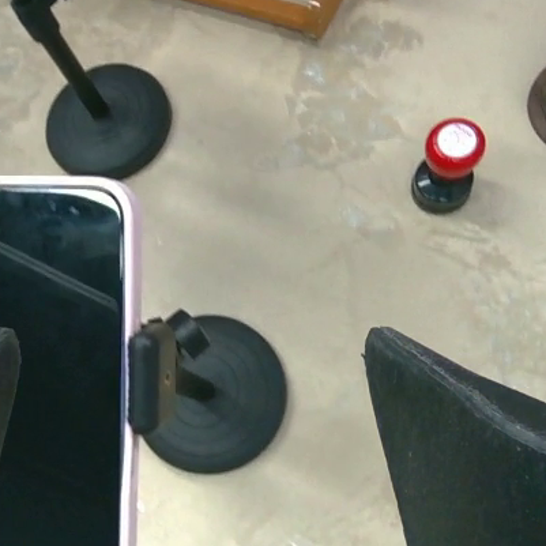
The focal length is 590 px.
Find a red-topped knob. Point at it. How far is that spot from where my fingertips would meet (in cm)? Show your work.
Where the fingertips would meet: at (191, 338), depth ≈ 15.0 cm
Red-topped knob: at (456, 142), depth ≈ 36.4 cm
Forward = object depth − fingertip depth = 36.4 − 15.0 = 21.4 cm
Right of the fingertips ≈ 16.2 cm
Down from the fingertips ≈ -9.9 cm
Distance = √(forward² + right² + down²) = √(21.4² + 16.2² + (-9.9)²) = 28.6 cm
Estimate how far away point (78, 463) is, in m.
0.210
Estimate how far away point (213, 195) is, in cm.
47.6
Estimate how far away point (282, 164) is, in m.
0.471
